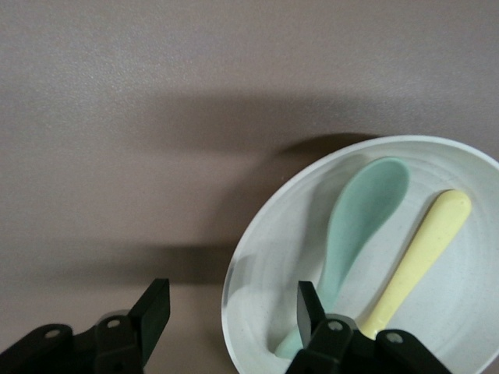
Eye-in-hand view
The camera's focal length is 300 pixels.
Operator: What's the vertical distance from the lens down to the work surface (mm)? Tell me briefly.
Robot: It's 169 millimeters up.
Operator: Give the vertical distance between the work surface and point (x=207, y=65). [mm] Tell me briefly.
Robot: Its height is 0 millimeters.
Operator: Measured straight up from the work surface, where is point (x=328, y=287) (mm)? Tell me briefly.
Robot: It's 19 millimeters up.
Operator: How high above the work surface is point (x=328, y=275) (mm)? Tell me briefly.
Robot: Its height is 17 millimeters.
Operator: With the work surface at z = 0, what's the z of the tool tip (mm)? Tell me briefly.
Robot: The drop is 29 millimeters.
